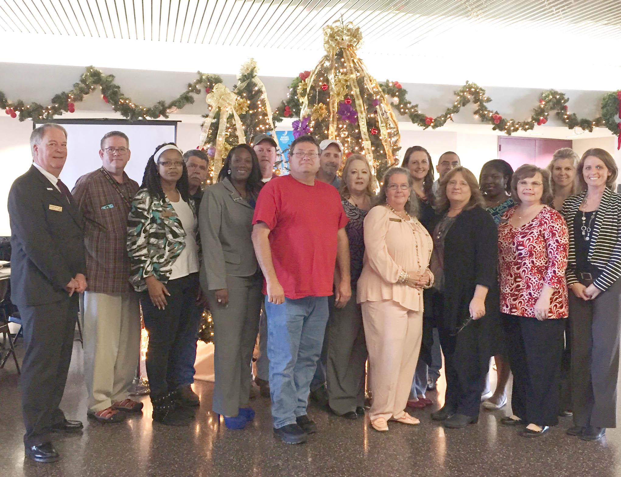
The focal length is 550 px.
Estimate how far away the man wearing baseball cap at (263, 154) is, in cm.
382.6
